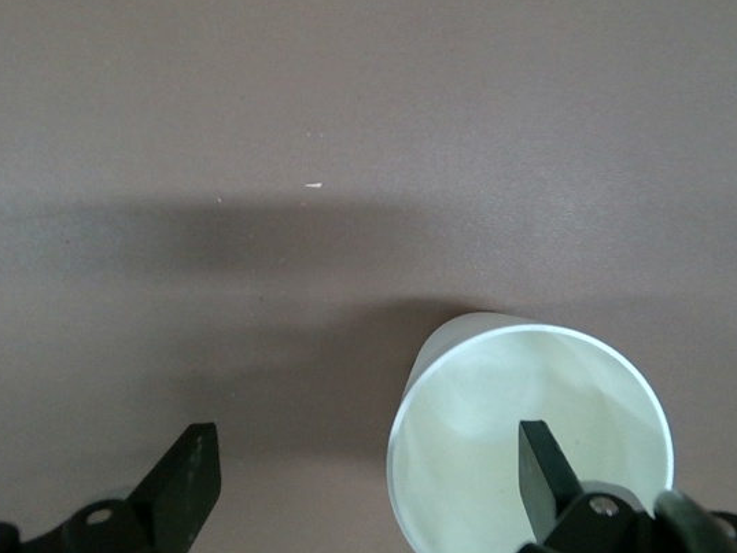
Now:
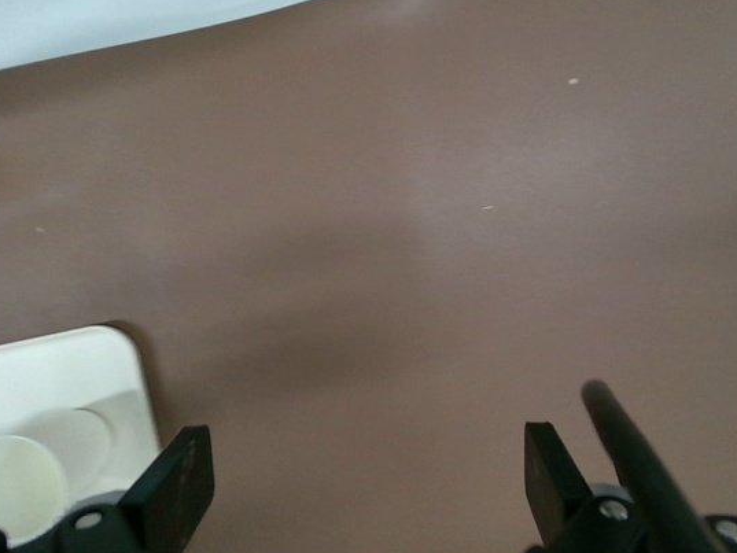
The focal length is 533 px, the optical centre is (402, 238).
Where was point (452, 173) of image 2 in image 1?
[251, 95]
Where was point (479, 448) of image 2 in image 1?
out of view
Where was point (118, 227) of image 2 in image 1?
out of view
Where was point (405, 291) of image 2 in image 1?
[103, 309]
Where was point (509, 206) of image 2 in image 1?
[350, 189]
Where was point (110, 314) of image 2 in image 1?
out of view
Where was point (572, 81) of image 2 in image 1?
out of view
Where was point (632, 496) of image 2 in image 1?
on the gripper
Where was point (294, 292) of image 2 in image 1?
out of view
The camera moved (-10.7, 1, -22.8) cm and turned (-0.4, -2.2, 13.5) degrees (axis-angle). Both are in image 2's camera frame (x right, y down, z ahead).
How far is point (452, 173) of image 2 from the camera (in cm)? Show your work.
Same point in image 1: (251, 95)
Lens distortion: small
Corrected for the turn = (251, 95) rotated by (0.4, 2.2, -13.5) degrees = (243, 129)
Parallax in x = 243 - 452 = -209 px
Pixels from centre = 243 - 402 = -159 px
Depth = (focal length * move right - pixels from centre * move ahead) / parallax = (533 * (-10.7) - (-159) * (-22.8)) / (-209) = (-5703.1 - 3625.2) / (-209) = -9328.3 / (-209) = 44.6 cm
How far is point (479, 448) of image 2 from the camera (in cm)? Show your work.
Same point in image 1: out of view, so can't triangulate
Estimated depth: about 45.1 cm
